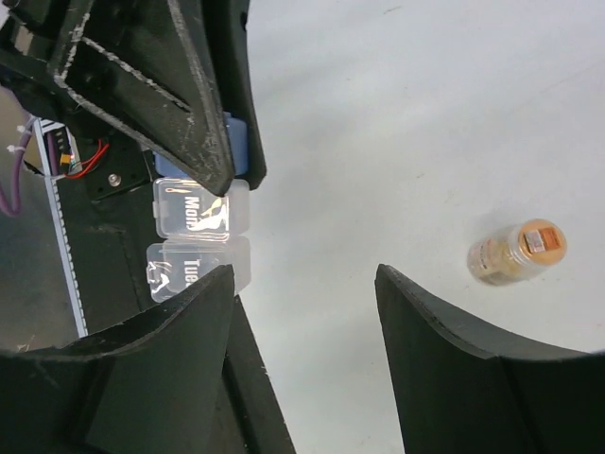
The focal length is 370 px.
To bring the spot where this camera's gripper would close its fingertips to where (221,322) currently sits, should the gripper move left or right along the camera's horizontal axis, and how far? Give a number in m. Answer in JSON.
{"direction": "left", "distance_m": 0.028}

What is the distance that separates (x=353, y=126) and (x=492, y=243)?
0.672 feet

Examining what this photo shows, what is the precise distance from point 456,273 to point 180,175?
1.019 ft

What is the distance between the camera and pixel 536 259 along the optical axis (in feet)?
0.957

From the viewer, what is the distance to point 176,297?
4.17 inches

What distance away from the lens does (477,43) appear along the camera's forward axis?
1.514 feet

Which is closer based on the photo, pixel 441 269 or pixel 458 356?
pixel 458 356

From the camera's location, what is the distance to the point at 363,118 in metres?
0.440

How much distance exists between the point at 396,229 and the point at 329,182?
9.2cm

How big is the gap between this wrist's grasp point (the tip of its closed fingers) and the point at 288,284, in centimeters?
24.6

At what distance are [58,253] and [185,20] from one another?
369 mm

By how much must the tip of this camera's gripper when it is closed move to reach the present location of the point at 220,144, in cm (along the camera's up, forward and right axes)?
(5.2, 0.2, -3.4)

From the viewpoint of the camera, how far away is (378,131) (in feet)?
1.425

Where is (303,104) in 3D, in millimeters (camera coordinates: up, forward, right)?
(152, 451, -3)

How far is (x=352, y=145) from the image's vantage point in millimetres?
432

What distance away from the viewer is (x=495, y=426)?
0.198 ft

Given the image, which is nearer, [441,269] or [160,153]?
[160,153]

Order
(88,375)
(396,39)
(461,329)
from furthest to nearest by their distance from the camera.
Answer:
(396,39)
(461,329)
(88,375)

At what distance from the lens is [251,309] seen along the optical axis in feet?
1.268

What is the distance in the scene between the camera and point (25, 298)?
1.307 feet

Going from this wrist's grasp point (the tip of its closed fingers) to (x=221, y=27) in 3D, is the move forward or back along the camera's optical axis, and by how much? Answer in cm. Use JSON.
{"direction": "forward", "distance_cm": 2.4}

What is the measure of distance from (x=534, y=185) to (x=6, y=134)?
635mm

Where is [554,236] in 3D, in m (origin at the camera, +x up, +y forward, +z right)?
(-0.006, 0.294, 0.199)

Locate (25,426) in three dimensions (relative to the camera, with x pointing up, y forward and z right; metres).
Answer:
(-0.024, 0.045, -0.034)

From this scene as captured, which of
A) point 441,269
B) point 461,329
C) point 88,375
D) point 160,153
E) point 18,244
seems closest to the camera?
point 88,375

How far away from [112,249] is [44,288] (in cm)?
8.4

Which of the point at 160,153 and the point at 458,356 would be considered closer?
the point at 458,356
